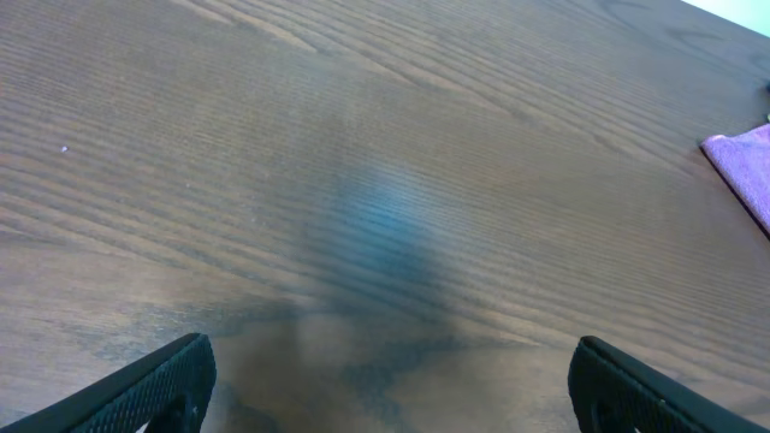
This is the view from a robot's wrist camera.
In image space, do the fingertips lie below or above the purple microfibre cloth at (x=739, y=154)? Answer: below
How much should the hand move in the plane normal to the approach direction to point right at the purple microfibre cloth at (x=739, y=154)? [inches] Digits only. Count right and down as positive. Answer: [12.9, 1.3]
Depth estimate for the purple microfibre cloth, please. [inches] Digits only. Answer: 14.1
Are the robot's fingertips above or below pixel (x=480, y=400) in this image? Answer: above
